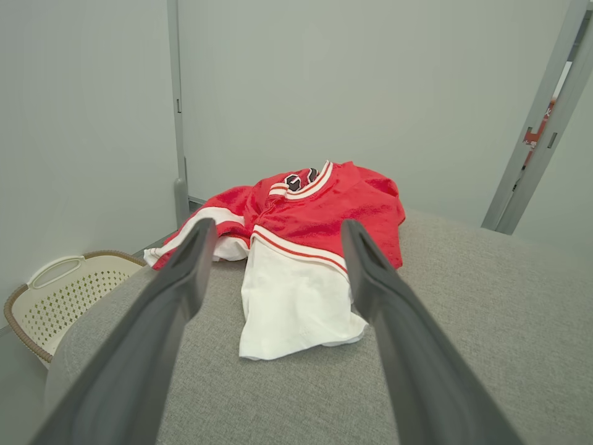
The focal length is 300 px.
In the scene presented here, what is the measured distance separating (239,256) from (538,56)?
0.756m

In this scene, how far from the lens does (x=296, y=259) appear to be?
32.1cm

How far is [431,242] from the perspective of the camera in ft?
1.454

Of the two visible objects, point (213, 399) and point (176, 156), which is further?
point (176, 156)

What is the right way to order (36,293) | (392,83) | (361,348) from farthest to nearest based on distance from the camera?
(392,83), (36,293), (361,348)

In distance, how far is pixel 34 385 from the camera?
58.2 centimetres

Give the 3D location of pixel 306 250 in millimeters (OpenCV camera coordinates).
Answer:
(11, 30, 325)

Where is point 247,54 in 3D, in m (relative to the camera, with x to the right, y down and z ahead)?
(-0.142, -0.496, 0.856)

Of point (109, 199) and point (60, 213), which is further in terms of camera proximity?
point (109, 199)

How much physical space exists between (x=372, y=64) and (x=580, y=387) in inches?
28.79

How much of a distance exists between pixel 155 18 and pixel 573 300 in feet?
2.918

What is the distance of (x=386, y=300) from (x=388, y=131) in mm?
810

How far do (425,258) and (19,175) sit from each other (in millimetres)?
699

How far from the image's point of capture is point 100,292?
72.6cm

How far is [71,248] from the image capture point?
2.106 ft

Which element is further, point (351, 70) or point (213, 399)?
point (351, 70)

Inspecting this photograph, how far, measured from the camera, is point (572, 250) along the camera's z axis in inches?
30.39

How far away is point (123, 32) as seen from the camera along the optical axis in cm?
58.4

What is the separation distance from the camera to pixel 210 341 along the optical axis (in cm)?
27.1

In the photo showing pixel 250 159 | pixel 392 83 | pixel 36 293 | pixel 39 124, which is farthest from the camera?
pixel 250 159

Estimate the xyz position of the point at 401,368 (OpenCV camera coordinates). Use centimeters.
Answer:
(2.3, 3.2, 6.8)

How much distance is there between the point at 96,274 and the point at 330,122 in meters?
0.736

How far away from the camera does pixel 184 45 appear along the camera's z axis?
3.004 ft
